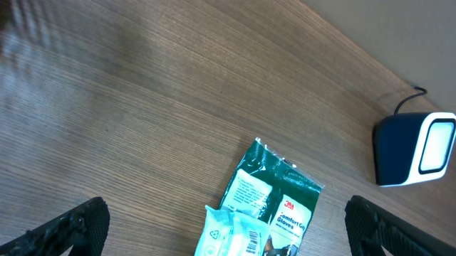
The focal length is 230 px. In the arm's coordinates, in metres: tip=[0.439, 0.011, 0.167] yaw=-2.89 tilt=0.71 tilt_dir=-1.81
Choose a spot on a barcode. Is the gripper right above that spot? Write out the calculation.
Barcode: at (252, 245)
Going straight down, the gripper lands at: (166, 180)
Error right in the picture ≈ 0.093 m
Error up in the picture ≈ -0.071 m
Picture right, in the arm's axes = (cos(yaw), sin(yaw)) = (cos(-2.89), sin(-2.89)) = (-0.969, -0.249)
Picture up, in the arm's axes = (-sin(yaw), cos(yaw)) = (0.249, -0.969)
Move = error right × picture right + error up × picture up = 0.093 × (-0.969, -0.249) + (-0.071) × (0.249, -0.969) = (-0.108, 0.046) m
New position = tip + move = (0.439, 0.011) + (-0.108, 0.046) = (0.331, 0.057) m
Length of the move = √((-0.108)² + 0.046²) = 0.117 m
Lined up (within 0.02 m)? 0.117 ≥ 0.02, so no
